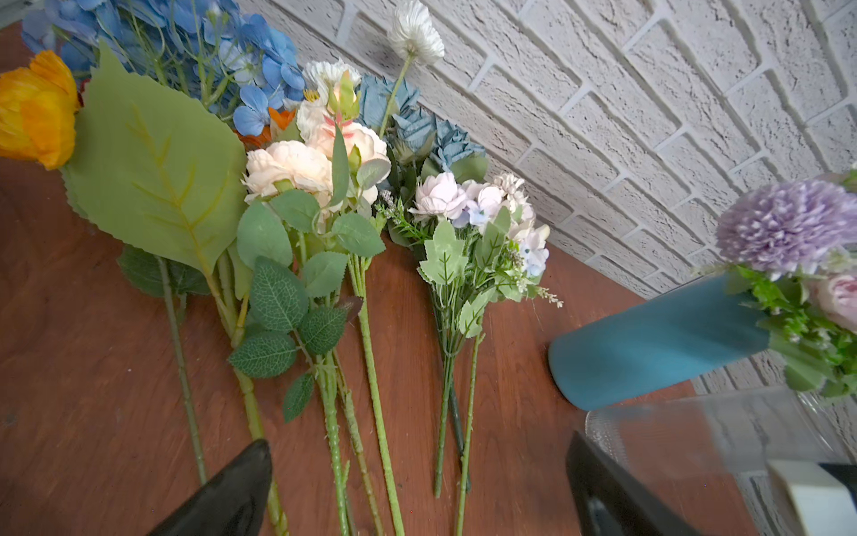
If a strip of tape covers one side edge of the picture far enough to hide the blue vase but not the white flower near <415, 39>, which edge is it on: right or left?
right
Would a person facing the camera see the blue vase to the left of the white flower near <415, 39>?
yes
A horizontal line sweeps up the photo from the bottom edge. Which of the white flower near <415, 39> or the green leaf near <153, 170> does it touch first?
the green leaf
